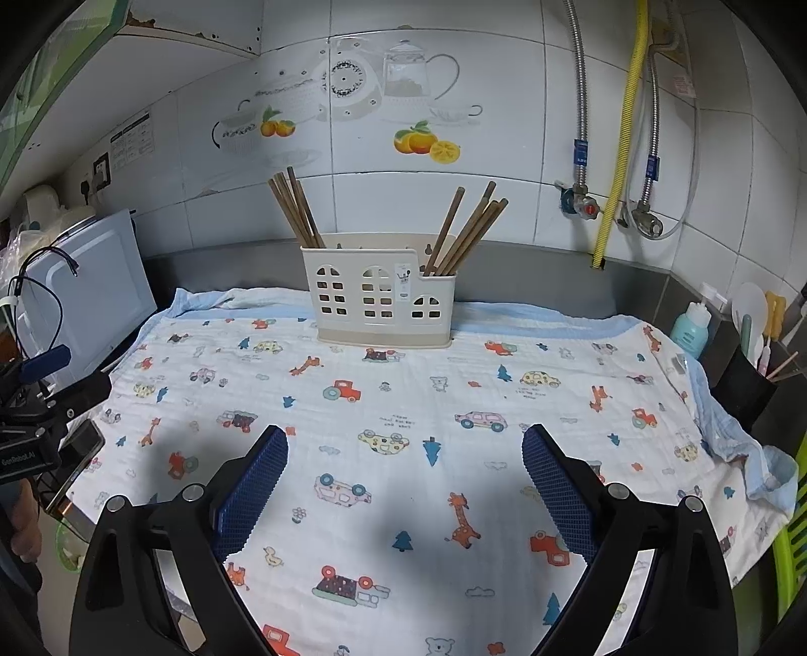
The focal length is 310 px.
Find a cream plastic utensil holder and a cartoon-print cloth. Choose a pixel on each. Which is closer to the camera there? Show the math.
Cream plastic utensil holder: pixel (371, 292), depth ~ 38.3 cm
Cartoon-print cloth: pixel (404, 531), depth ~ 22.4 cm
Comparison: 22.4 < 38.3
Answer: cartoon-print cloth
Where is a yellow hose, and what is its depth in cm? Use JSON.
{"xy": [620, 153], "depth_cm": 32.5}
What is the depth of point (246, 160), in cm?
42.1
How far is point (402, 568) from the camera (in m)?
0.20
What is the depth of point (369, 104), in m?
0.36
